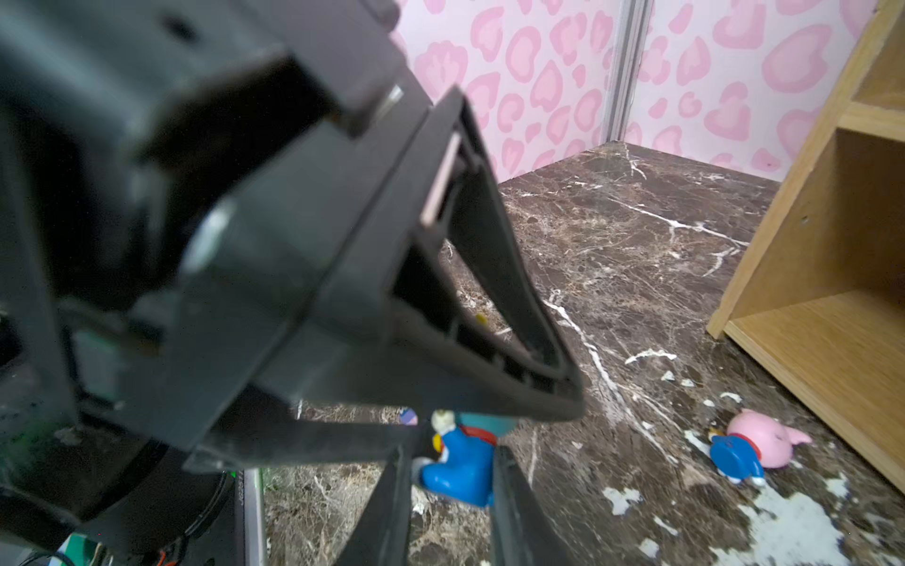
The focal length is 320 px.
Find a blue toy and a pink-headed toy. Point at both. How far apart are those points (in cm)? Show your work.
Blue toy: at (733, 454), depth ≈ 18.8 cm
Pink-headed toy: at (759, 441), depth ≈ 19.0 cm
Offset in the image plane ≈ 1.8 cm
Depth offset = 19.0 − 18.8 = 0.2 cm
Distance = √(offset in the image plane² + depth offset²) = √(1.8² + 0.2²) = 1.8 cm
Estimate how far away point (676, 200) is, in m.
0.451
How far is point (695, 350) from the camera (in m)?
0.268
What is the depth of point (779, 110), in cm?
45.7
